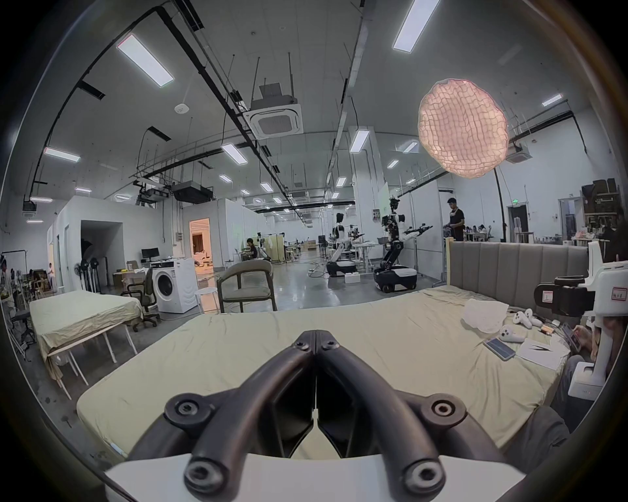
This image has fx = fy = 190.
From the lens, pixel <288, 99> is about 2.56 m away.
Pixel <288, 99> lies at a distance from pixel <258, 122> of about 0.71 m.
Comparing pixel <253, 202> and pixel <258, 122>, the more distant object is pixel <253, 202>.
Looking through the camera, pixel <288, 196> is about 8.23 m away.
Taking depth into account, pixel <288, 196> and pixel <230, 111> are 5.54 m apart.
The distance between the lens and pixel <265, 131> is 3.22 m.
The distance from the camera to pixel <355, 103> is 4.54 m.
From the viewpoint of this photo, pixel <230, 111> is 2.71 m away.
